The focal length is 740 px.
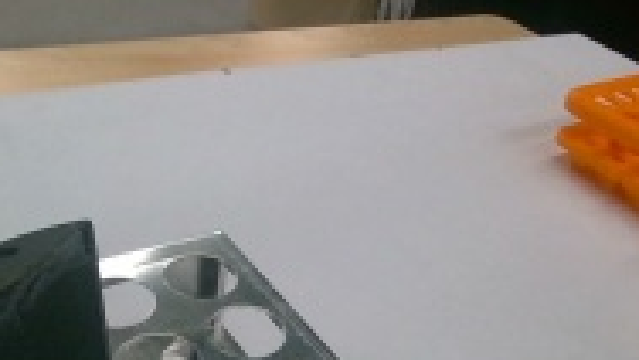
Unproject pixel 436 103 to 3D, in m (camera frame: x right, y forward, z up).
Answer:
(0.082, 0.513, 0.053)

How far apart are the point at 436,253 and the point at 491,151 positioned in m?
0.131

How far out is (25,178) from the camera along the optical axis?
1.162 ft

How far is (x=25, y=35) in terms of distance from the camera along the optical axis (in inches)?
79.76

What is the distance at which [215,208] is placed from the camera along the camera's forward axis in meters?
0.360

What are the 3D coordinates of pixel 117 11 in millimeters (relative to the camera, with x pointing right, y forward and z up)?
(-588, 2283, 492)

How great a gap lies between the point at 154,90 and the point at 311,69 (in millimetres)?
116

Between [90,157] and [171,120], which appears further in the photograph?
[171,120]

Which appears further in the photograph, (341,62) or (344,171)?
(341,62)

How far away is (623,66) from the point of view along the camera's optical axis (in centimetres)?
66.0

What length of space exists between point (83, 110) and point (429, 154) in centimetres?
19.8

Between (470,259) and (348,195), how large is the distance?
74 mm

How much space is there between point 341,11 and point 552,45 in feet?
4.634

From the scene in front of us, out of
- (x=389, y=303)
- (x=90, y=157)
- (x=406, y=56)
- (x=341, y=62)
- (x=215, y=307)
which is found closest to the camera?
(x=215, y=307)

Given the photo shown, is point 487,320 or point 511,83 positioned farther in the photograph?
point 511,83

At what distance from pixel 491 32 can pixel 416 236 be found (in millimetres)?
432

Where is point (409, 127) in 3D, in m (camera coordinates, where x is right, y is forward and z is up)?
(0.059, 0.474, 0.033)

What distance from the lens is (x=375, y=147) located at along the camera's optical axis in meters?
0.442

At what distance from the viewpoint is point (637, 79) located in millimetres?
487

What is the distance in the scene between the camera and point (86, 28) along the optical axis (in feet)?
7.023

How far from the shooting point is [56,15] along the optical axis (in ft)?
7.135

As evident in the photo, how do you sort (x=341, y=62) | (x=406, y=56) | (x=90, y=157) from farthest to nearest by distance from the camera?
(x=406, y=56) > (x=341, y=62) > (x=90, y=157)

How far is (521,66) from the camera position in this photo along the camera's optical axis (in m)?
0.612
